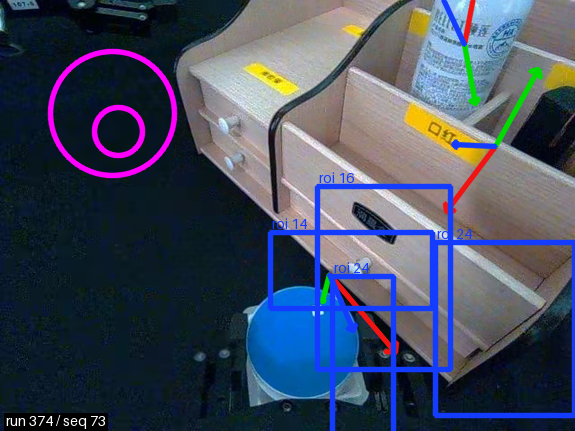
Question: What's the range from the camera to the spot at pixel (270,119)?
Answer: 22.9 cm.

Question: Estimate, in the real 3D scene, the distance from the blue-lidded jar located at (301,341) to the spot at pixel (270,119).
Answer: 14.1 cm.

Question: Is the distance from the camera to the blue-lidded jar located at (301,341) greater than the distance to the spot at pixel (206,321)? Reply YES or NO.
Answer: NO.

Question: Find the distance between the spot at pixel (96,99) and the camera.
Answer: 39.2 cm.

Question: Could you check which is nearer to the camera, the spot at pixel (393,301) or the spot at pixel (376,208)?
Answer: The spot at pixel (376,208).

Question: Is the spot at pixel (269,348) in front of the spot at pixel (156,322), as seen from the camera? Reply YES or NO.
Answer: YES.

